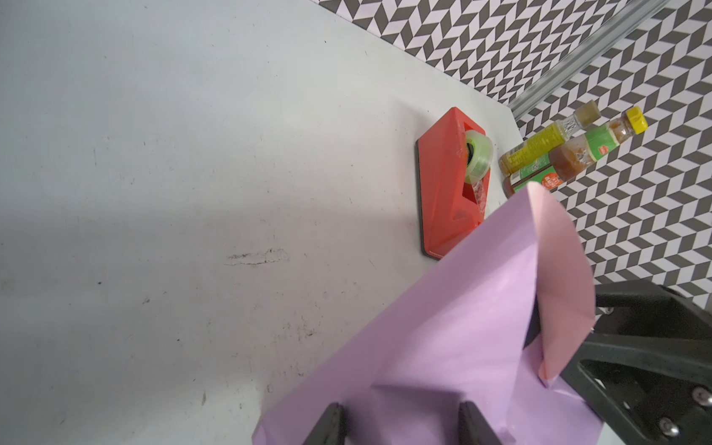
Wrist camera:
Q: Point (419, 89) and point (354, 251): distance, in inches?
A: Approximately 12.8 inches.
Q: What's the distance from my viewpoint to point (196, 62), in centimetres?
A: Around 25.9 centimetres.
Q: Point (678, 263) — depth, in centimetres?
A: I'd estimate 46.1 centimetres.
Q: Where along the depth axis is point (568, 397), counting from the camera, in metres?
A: Point (568, 397) sits about 0.132 metres away.
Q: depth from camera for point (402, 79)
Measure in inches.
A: I'd estimate 17.8 inches.
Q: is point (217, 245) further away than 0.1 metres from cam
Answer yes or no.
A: Yes
